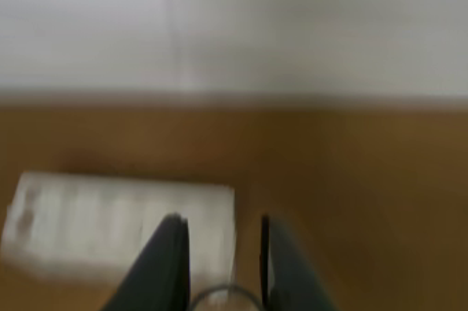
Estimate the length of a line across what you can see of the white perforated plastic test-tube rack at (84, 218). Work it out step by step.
True size: about 18.0 cm
Edge pixels: (5, 223), (234, 238)
Size in the image = sqrt((234 - 5)^2 + (238 - 223)^2) = 229 px
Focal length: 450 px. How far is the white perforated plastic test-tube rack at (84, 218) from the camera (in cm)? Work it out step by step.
Depth = focal length * true size / size in the image = 450 * 18.0 / 229 = 35.4 cm
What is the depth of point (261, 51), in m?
0.45
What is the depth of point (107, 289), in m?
0.41
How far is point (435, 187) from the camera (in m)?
0.45
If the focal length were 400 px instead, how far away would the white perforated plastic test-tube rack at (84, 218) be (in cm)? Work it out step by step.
Depth = focal length * true size / size in the image = 400 * 18.0 / 229 = 31.4 cm
